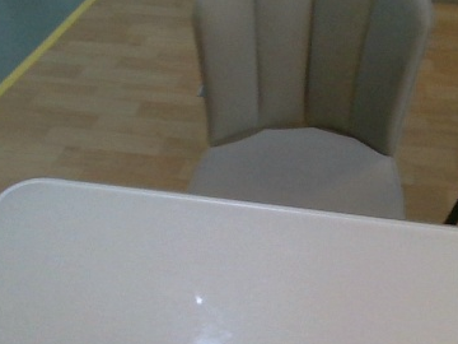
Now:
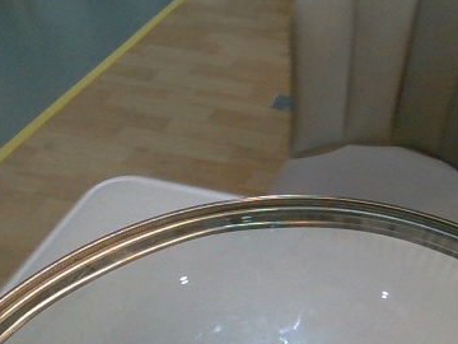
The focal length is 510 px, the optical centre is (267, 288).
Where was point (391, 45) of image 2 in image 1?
[293, 31]
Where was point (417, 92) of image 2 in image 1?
[323, 74]
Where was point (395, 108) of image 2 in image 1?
[305, 91]
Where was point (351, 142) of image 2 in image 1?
[268, 126]
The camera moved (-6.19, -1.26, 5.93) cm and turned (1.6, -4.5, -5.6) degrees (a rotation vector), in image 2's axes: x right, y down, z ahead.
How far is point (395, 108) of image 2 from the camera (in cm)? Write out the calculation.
In image 1: (305, 91)
Lens distortion: small
Corrected for the turn = (305, 91) rotated by (-1.6, 4.5, 5.6) degrees = (363, 112)
Disparity in x = 363 - 395 = -32 px
Pixels from centre = 363 - 267 = 96 px
Depth = (focal length * move right - pixels from centre * move ahead) / disparity = (510 * (-6.19) - 96 * 5.93) / (-32) = (-3156.9 - 569.28) / (-32) = -3726.18 / (-32) = 116.4 cm
